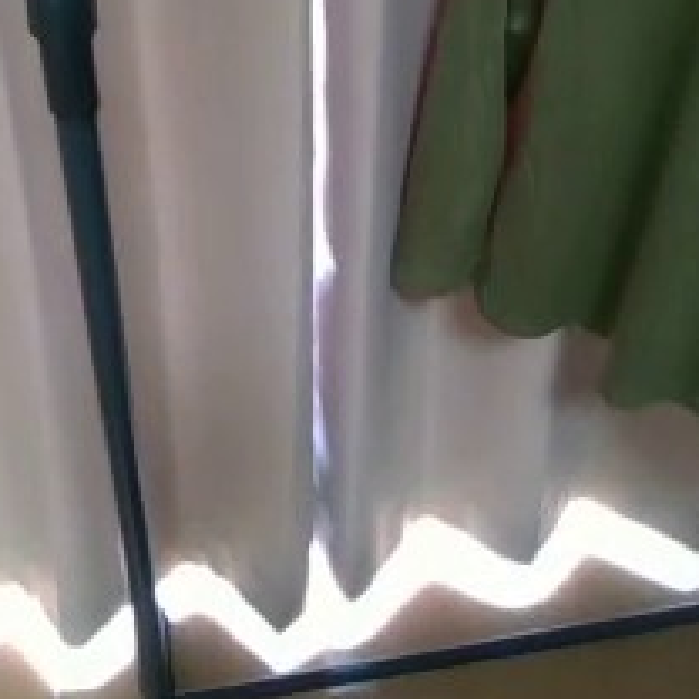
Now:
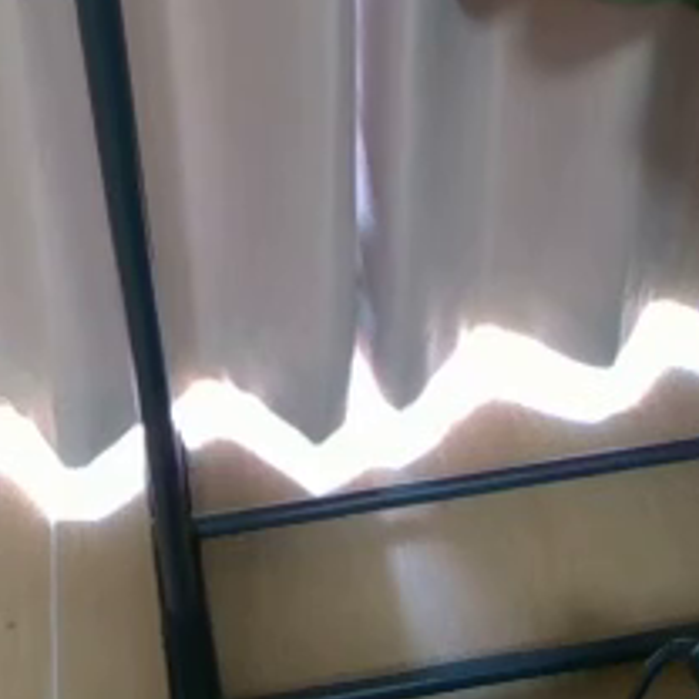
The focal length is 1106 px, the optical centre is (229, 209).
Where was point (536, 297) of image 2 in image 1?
[468, 502]
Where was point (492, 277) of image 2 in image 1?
[431, 484]
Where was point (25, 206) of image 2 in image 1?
[40, 453]
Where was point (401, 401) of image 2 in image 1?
[353, 593]
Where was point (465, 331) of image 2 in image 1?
[408, 528]
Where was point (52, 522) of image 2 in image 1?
[55, 691]
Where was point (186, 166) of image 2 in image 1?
[174, 409]
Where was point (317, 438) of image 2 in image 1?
[280, 626]
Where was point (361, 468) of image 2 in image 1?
[318, 650]
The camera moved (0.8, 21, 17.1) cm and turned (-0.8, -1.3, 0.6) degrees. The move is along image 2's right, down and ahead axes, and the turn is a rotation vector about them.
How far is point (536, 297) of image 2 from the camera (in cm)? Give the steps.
Match in image 1: (468, 502)
Lens distortion: small
Corrected for the turn = (468, 502) rotated by (0.8, 1.3, -0.6) degrees = (496, 484)
Shift in y = 484 − 297 = 187 px
Pixels from centre = 484 − 209 = 275 px
Depth = (focal length × move down − pixels from centre × move ahead) ÷ shift = (1106 × 21 − 275 × 17.1) ÷ 187 = (23226 − 4702.5) ÷ 187 = 18523.5 ÷ 187 = 99.1 cm
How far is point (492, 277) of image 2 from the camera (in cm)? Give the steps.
Match in image 1: (431, 484)
Lens distortion: small
Corrected for the turn = (431, 484) rotated by (0.8, 1.3, -0.6) degrees = (459, 467)
Shift in y = 467 − 277 = 190 px
Pixels from centre = 467 − 209 = 258 px
Depth = (focal length × move down − pixels from centre × move ahead) ÷ shift = (1106 × 21 − 258 × 17.1) ÷ 190 = (23226 − 4411.8) ÷ 190 = 18814.2 ÷ 190 = 99.0 cm
